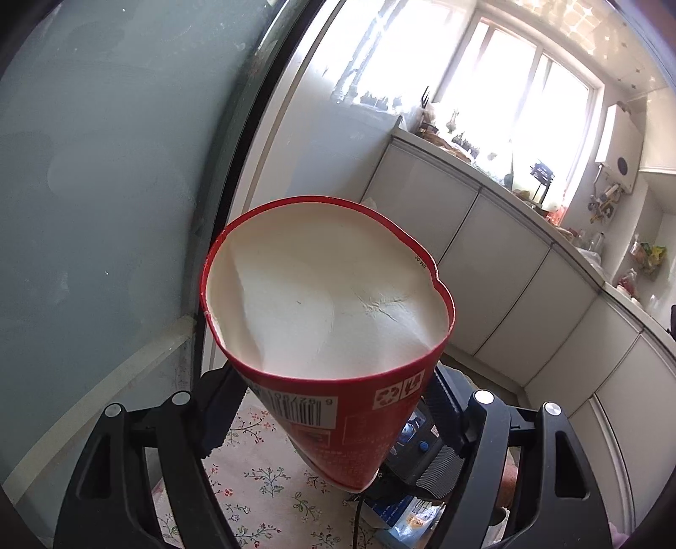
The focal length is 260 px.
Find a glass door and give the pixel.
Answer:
(105, 190)

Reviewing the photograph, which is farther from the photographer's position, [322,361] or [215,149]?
[215,149]

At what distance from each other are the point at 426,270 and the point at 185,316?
0.591 ft

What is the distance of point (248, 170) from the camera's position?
0.450ft

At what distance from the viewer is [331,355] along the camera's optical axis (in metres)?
0.078

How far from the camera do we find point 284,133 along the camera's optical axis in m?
0.149

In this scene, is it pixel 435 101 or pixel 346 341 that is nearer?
pixel 346 341

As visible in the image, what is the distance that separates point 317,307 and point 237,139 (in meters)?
0.108

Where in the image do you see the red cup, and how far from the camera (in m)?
(333, 338), 0.082 m

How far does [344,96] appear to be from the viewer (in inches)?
16.76

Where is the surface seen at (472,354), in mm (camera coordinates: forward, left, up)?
(1076, -662, -354)

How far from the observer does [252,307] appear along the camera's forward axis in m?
0.087

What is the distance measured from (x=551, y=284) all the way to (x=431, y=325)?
3.909 ft

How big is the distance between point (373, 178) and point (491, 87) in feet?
3.956

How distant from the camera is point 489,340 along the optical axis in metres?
1.025

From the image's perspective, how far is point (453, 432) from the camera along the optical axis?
69mm

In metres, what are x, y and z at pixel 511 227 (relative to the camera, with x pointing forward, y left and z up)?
(0.848, -0.708, 0.207)

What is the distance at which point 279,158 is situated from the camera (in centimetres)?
16.4

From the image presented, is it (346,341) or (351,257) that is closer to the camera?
(346,341)
